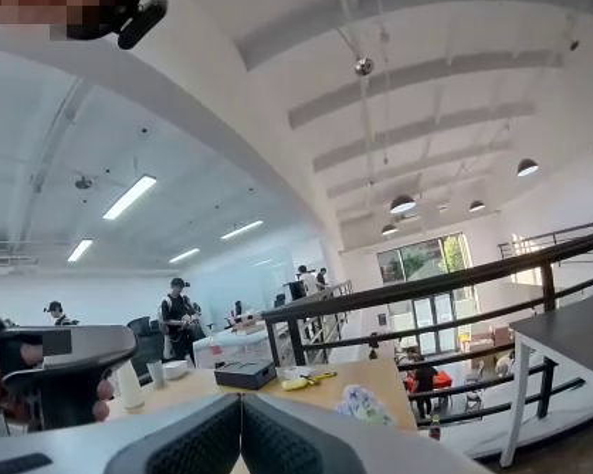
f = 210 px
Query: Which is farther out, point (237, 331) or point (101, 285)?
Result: point (101, 285)
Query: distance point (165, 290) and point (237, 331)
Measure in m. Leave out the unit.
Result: 5.17
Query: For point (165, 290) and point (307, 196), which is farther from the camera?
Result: point (165, 290)
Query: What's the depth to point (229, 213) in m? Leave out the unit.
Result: 5.90
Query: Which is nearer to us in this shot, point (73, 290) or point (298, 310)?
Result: point (298, 310)
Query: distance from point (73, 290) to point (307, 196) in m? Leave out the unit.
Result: 5.69
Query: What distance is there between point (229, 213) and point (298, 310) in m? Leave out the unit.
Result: 5.25
